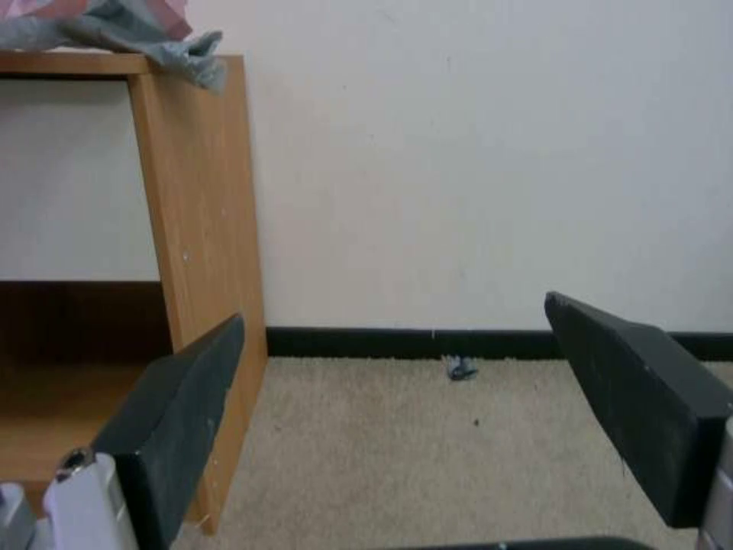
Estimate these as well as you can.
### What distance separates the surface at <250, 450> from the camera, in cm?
Approximately 60.9 cm

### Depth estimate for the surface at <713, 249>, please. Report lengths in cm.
Approximately 80.6 cm

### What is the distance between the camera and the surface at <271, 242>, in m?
Approximately 0.759 m

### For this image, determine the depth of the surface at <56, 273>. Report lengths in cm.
Approximately 39.9 cm

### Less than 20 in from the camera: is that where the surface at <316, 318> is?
No

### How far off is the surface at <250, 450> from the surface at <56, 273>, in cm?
Approximately 33.6 cm

